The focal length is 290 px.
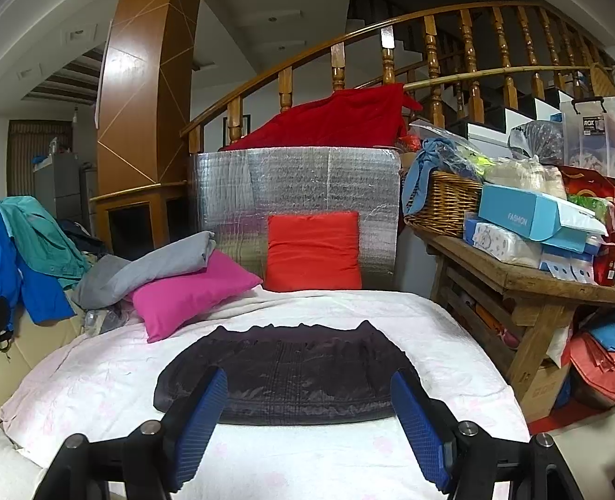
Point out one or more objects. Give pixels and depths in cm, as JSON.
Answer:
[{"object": "wooden table", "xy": [529, 282], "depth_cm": 51.1}, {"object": "bed", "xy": [315, 468], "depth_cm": 35.3}]

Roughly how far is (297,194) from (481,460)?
1.314m

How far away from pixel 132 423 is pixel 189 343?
1.024 feet

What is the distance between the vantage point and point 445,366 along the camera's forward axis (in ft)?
1.951

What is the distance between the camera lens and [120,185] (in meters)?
1.113

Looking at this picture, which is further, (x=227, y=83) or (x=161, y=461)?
(x=227, y=83)

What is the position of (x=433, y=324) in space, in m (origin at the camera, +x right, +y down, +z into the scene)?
(0.391, 0.221, 0.802)

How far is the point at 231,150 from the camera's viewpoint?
1.277 meters

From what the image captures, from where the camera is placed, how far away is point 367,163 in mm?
1240

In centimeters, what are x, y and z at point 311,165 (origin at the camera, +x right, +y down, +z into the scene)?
(1.7, -38.8, 127.5)

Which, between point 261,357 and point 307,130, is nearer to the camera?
point 261,357

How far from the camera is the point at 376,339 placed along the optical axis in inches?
24.85

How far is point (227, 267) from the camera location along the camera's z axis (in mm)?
909

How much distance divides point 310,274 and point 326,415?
0.743 metres

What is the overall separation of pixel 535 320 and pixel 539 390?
0.403 metres

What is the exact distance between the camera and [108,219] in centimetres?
115.1

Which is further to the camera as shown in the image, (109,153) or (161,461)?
(109,153)

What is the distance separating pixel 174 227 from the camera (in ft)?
4.160
